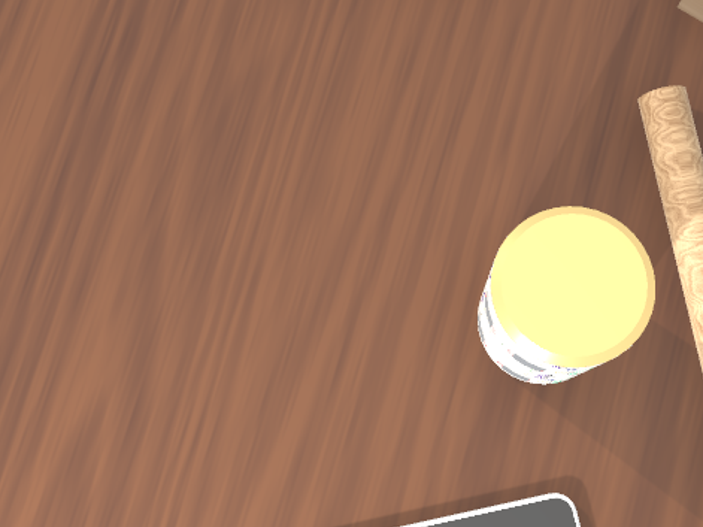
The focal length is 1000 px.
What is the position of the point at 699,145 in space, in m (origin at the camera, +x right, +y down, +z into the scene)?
(0.178, -0.060, 0.507)

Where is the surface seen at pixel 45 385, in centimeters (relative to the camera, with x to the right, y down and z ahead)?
(-16.2, 6.5, 53.1)

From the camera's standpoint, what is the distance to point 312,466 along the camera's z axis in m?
0.513

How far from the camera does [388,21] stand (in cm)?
55.2

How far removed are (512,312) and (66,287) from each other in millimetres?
261

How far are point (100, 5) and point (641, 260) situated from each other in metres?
0.342

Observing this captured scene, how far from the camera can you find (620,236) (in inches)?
15.70

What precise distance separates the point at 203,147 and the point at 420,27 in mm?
137

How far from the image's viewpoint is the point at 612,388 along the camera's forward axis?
1.666 feet

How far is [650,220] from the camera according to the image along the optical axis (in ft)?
1.711

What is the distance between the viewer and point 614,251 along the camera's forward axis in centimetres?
39.8

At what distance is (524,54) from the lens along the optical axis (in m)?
0.543

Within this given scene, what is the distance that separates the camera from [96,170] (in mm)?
550

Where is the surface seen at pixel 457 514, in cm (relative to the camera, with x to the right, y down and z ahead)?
(5.3, 12.6, 49.9)

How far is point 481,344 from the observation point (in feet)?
1.696
